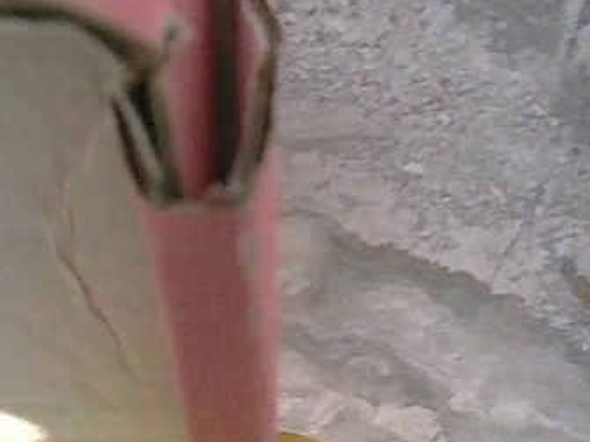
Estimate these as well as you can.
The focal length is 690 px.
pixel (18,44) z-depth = 94 millimetres
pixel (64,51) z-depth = 96 millimetres
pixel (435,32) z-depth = 111 millimetres
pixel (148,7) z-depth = 88 millimetres
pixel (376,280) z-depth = 120 millimetres
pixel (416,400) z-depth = 127 millimetres
